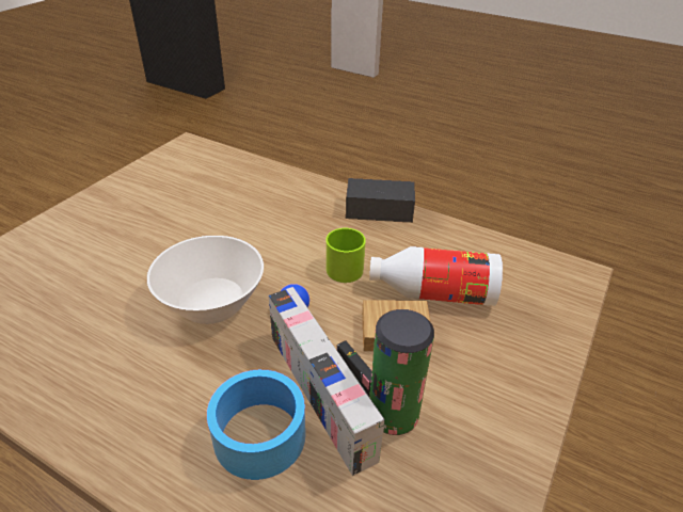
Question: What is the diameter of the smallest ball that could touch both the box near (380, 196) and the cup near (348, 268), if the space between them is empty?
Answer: 9.6 cm

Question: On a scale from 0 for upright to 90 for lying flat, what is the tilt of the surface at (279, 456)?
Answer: 0°

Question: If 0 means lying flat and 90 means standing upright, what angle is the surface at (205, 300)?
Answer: 0°

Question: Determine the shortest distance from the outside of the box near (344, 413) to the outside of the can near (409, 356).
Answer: 1.5 cm

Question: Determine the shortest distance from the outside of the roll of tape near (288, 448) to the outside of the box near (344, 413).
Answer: 1.6 cm

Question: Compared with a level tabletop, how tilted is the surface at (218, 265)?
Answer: 58°

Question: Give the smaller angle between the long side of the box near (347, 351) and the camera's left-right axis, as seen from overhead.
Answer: 57°

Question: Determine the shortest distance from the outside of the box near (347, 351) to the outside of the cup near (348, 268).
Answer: 12.5 cm

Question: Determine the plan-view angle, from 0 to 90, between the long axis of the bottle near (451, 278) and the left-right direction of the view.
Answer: 7°

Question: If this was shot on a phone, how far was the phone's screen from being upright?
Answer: 39°

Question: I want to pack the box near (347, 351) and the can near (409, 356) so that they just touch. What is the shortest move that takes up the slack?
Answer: 0.5 cm

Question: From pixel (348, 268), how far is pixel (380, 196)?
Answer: 15.7 cm

